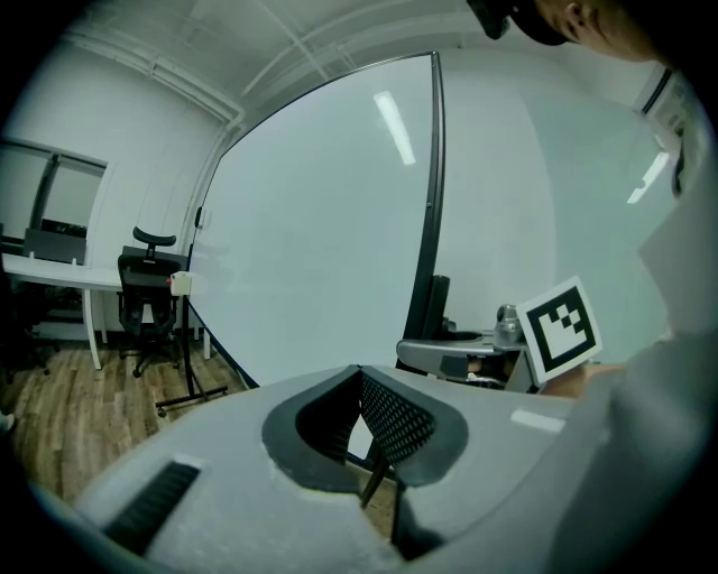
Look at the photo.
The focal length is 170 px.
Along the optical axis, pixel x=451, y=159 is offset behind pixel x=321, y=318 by thirty-nine centimetres.
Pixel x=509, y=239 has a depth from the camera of fifty-eight centimetres.
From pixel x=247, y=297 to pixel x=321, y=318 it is twenty-nine centimetres.
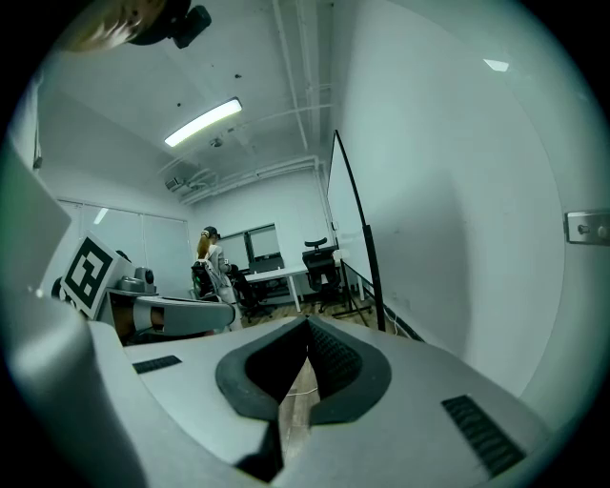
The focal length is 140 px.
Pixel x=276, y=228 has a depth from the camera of three hundred sixteen centimetres.
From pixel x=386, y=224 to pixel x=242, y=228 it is three hundred centimetres.
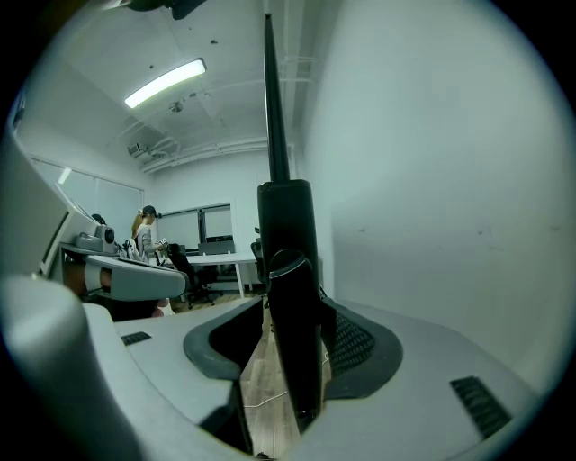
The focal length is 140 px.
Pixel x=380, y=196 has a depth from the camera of seventy-one centimetres.
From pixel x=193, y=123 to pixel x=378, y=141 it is three hundred fifty-three centimetres.
